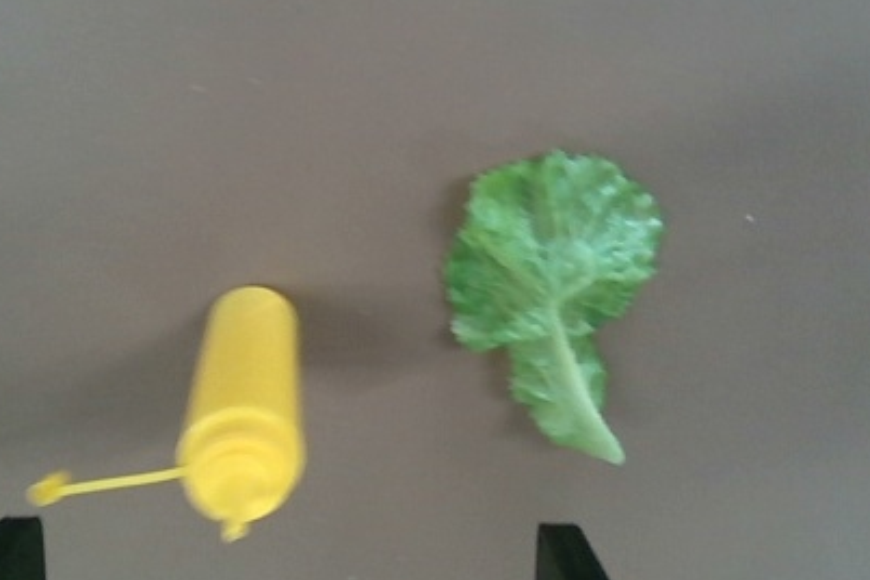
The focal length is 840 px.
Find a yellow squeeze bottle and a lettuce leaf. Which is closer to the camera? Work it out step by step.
Yellow squeeze bottle: at (241, 451), depth ~ 31.5 cm
Lettuce leaf: at (557, 243), depth ~ 43.6 cm
Compare the depths: 31.5 < 43.6
Answer: yellow squeeze bottle
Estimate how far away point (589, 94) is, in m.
0.432
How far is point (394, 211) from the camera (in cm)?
44.5
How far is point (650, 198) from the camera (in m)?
0.444
